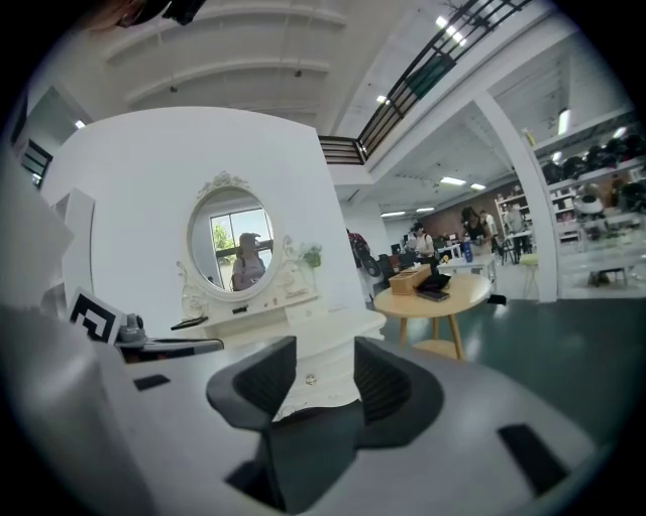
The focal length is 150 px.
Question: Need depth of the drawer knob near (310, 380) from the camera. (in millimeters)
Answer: Around 366 millimeters.

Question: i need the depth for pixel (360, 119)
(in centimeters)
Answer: It's 278.6 centimeters away.

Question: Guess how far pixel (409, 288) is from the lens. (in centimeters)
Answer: I'd say 71.8 centimeters.

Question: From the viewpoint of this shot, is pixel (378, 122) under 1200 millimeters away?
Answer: No

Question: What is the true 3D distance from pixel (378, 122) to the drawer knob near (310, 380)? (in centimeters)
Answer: Estimated: 398.3 centimeters.

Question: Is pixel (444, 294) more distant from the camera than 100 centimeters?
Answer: No

